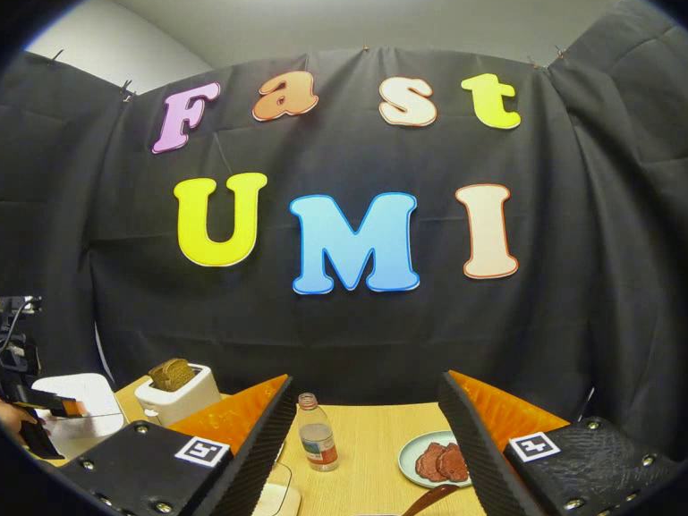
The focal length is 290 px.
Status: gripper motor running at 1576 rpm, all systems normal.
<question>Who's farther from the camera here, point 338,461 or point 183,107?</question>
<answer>Point 183,107</answer>
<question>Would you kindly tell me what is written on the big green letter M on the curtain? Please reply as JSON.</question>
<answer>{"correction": "The big letter M is blue, not green, and no writing is visible on it."}</answer>
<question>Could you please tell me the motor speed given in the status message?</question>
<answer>1576 rpm</answer>
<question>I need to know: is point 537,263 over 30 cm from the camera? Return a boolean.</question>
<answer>True</answer>
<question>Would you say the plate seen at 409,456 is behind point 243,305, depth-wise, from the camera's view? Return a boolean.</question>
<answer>False</answer>
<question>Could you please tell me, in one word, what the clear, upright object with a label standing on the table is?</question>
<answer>Bottle</answer>
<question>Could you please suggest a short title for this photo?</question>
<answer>Gripper facing a lettered black curtain</answer>
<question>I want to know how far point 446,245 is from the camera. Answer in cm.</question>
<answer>77.7 cm</answer>
